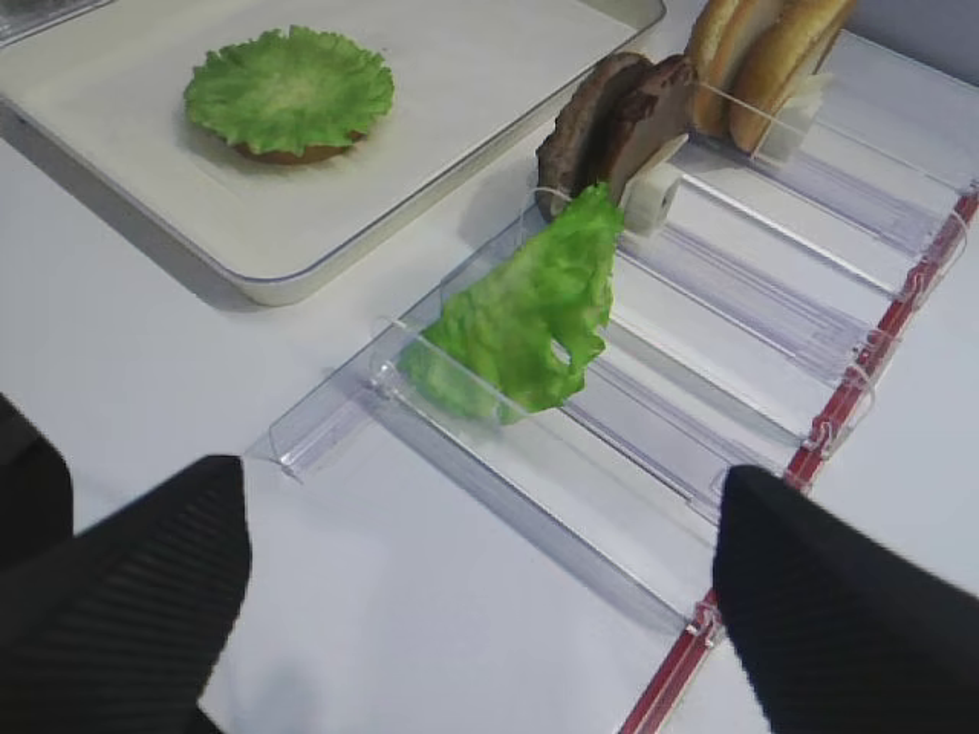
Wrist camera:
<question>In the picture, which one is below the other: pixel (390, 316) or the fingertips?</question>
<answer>The fingertips.</answer>
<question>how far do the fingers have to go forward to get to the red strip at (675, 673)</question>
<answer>0.103 m.</answer>
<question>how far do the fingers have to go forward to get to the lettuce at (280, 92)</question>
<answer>0.344 m.</answer>
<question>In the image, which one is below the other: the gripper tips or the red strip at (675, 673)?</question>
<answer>The red strip at (675, 673).</answer>
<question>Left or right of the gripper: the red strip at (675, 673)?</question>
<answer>Right.</answer>
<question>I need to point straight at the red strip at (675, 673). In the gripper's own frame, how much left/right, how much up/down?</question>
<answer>Right: 0.067 m and down: 0.142 m.</answer>
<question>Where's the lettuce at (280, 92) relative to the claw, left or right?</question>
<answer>Left.</answer>
